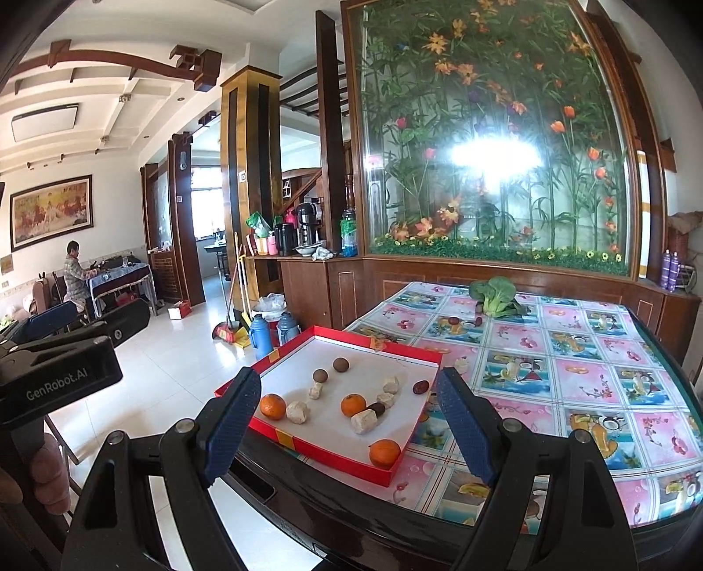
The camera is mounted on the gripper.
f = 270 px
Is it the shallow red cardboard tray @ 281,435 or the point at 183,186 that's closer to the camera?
The nearer one is the shallow red cardboard tray @ 281,435.
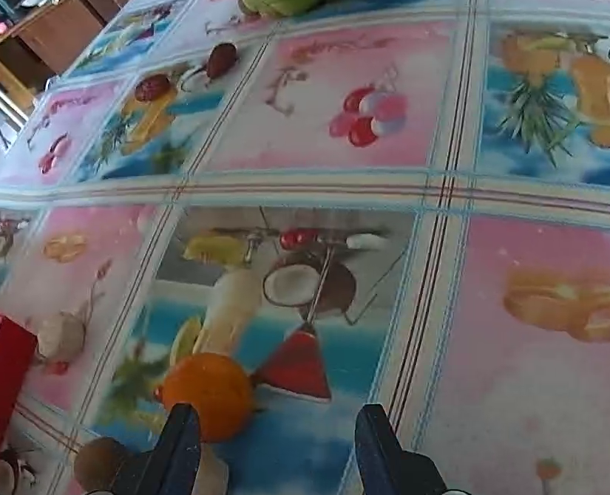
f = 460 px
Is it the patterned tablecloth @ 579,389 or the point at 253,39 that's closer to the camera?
The nearer one is the patterned tablecloth @ 579,389.
